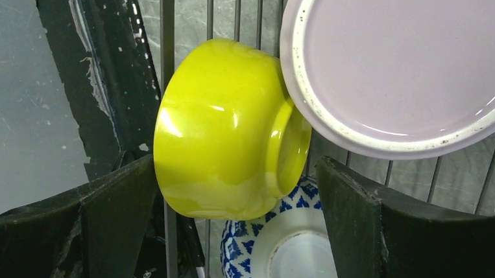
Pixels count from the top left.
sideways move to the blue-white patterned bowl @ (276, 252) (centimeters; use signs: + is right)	2.3
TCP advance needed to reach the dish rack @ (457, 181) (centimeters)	2.6
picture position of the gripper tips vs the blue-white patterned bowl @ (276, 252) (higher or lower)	higher
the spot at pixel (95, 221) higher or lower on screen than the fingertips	lower
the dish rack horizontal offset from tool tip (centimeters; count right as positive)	16.8
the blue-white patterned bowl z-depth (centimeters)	16.7
